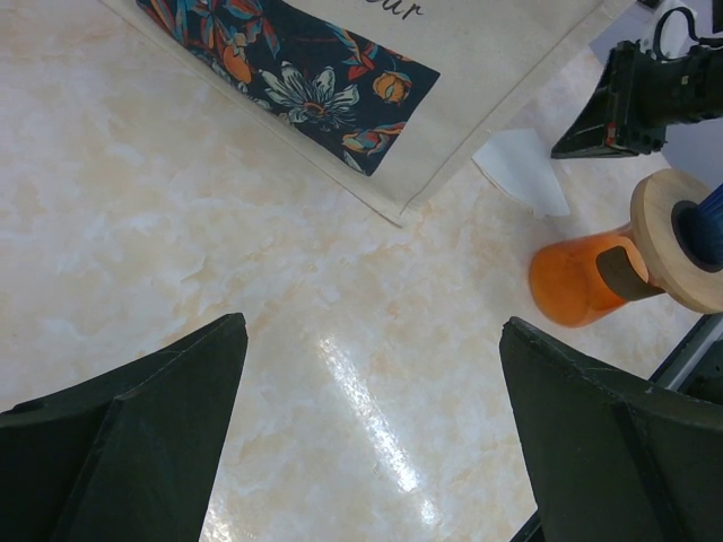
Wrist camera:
Q: depth of the spot at [479, 166]
No need to be exact.
A: 47 cm
Q: Find which of the spot at [41, 312] and the spot at [380, 233] lies farther from the camera.
A: the spot at [380, 233]
Q: What distance is the spot at [132, 307] from the camera at? No need to be exact.
A: 30 cm
Q: i need the depth for the spot at [542, 104]
No need to be exact.
A: 55 cm
Q: please estimate depth for the spot at [438, 420]
No need to be exact.
A: 36 cm
